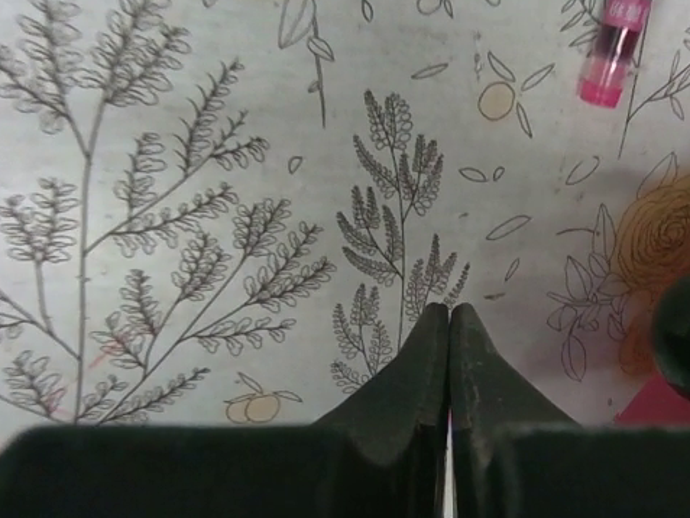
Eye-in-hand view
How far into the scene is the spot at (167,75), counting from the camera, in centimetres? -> 12.6
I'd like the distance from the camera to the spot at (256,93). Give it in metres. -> 0.130
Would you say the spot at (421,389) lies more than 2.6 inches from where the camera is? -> yes
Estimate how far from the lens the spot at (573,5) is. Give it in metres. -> 0.134
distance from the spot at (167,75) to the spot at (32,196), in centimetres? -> 3.5
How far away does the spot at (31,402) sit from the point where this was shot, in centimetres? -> 15.6
